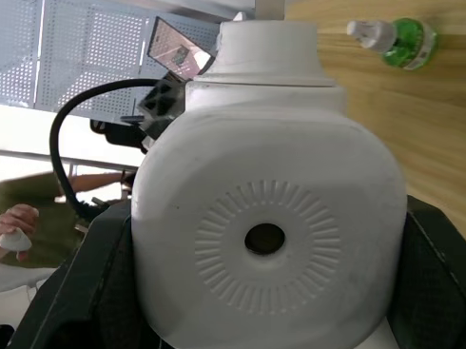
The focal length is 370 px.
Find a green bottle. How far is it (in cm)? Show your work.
Position in the image: (406, 42)
Edge pixels: (385, 62), (396, 19)
Size in the image = √((396 − 385)² + (62 − 19)²) = 44 px
True size ≈ 4.0 cm
Depth = focal length × true size ÷ size in the image = 370 × 4.0 ÷ 44 = 33.6 cm
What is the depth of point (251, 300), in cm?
7.7
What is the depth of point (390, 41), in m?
0.338
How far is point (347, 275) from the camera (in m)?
0.075
